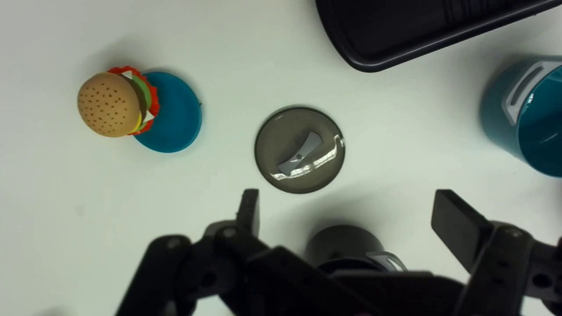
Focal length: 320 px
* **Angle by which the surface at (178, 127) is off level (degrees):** 5
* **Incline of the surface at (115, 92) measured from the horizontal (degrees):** 27
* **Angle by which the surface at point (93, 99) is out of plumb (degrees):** 80
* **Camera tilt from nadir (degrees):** 20
